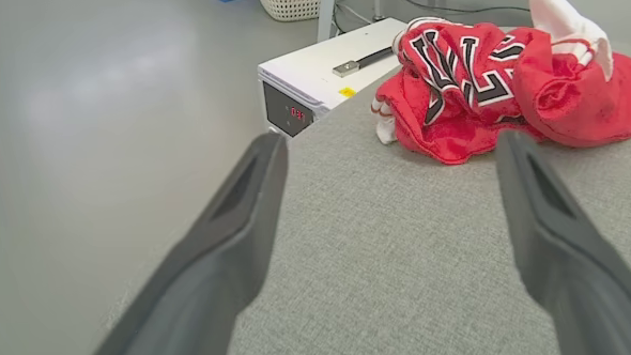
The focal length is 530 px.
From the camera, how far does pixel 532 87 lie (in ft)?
0.916

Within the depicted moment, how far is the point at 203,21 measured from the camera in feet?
5.068

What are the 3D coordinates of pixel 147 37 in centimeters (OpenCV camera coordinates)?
(-47.0, -39.4, 147.8)

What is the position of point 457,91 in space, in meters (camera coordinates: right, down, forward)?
(0.093, -0.057, 0.333)

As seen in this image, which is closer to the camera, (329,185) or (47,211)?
(329,185)

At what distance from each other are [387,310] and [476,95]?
0.485ft

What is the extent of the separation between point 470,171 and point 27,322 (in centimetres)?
65.5

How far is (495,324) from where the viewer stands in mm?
248

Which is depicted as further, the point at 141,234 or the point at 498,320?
the point at 141,234

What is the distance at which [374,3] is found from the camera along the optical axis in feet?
4.716

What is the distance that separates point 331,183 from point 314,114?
0.490 m

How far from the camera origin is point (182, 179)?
3.133ft

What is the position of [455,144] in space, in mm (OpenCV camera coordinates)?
(92, -22, 338)

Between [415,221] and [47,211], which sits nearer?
[415,221]

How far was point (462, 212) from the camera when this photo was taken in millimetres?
303

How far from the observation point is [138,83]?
125.8 centimetres

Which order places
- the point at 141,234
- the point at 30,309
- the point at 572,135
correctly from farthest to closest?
the point at 141,234
the point at 30,309
the point at 572,135

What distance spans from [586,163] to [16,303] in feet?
2.463

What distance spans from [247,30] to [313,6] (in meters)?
0.200

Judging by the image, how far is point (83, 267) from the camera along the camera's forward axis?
0.809 m

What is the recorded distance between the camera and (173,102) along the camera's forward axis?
1179 millimetres

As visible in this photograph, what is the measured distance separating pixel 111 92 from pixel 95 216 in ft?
1.435

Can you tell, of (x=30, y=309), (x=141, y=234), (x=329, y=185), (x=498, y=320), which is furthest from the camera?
(x=141, y=234)
